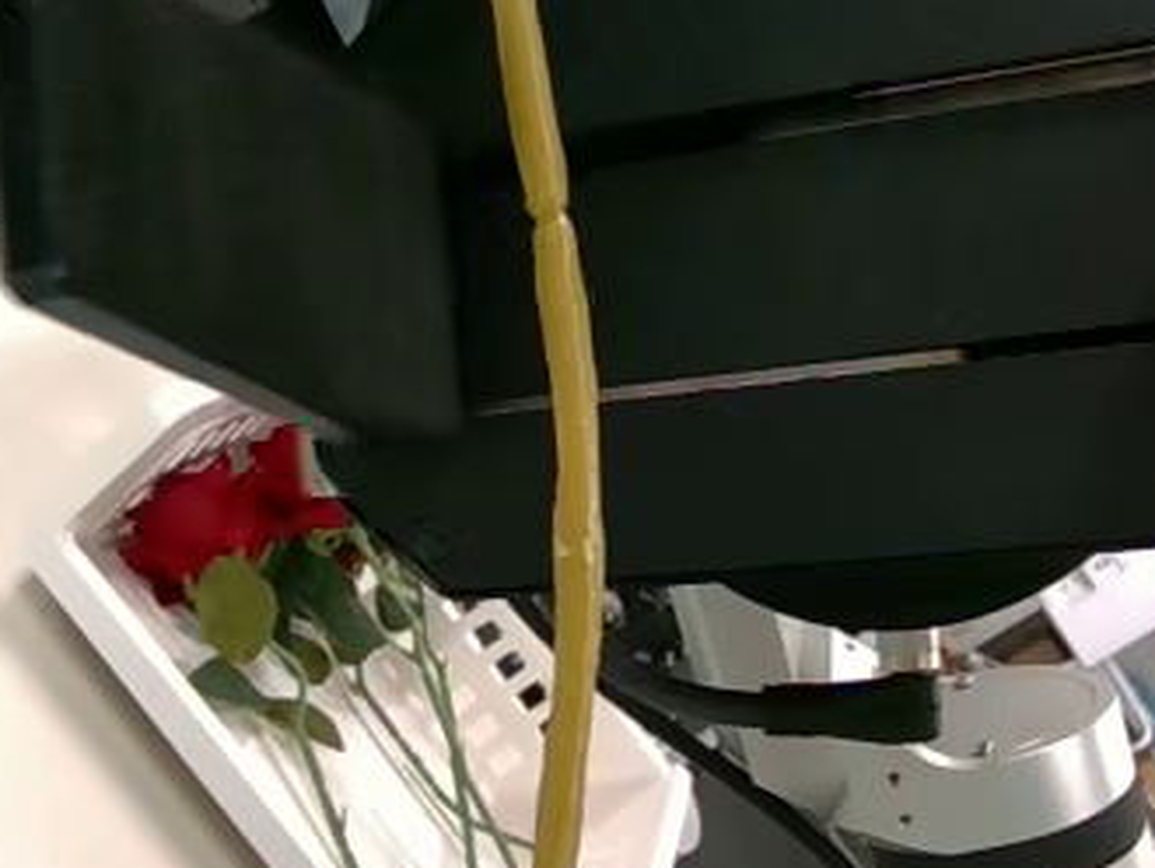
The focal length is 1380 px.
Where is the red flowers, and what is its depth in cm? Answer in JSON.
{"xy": [222, 523], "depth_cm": 70.6}
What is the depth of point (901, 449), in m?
0.129
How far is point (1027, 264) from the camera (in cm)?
12.5
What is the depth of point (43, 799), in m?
0.593
